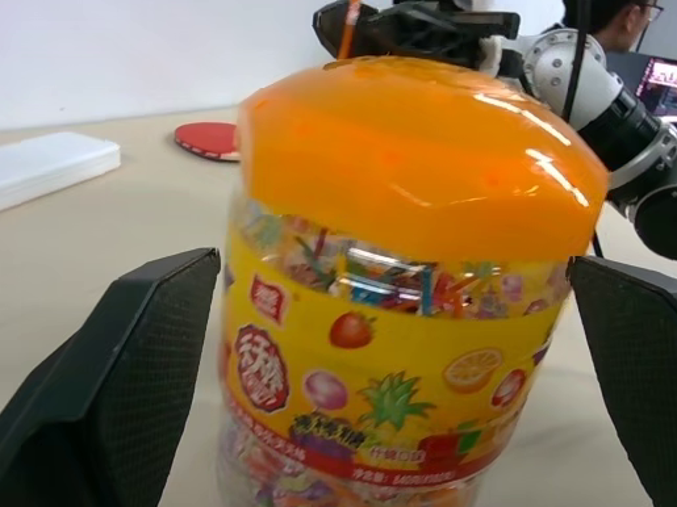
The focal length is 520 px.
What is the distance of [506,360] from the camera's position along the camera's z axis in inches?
5.29

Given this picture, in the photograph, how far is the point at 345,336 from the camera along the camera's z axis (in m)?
0.128

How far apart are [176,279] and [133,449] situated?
26 millimetres

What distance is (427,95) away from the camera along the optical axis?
13.2 cm

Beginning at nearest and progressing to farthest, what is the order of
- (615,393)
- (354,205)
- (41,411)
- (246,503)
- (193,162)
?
(41,411), (615,393), (354,205), (246,503), (193,162)

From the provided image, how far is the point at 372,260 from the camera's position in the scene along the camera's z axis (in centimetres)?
11.8

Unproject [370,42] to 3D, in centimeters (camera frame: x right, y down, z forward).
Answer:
(1.5, -9.9, 23.9)

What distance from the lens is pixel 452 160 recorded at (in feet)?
0.374

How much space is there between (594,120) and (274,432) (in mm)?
285

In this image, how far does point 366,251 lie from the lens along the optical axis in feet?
0.387

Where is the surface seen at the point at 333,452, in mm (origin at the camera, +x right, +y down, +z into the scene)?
(-1, 55, 146)

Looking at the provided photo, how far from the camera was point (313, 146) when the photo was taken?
11.9cm

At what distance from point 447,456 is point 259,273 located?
74 millimetres

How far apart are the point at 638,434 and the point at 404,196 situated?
6.1 centimetres

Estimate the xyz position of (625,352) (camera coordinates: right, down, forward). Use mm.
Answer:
(46, 16, 81)

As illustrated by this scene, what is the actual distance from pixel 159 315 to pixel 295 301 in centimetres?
5.8

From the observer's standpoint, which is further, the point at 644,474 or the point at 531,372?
the point at 531,372

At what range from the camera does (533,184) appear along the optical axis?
0.117m

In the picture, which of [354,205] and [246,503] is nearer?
[354,205]

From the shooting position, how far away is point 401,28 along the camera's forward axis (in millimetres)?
240

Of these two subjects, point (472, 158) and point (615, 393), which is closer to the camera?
point (615, 393)

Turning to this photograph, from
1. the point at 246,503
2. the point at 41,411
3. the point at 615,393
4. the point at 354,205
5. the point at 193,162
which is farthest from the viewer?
the point at 193,162

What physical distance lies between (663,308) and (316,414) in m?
0.095
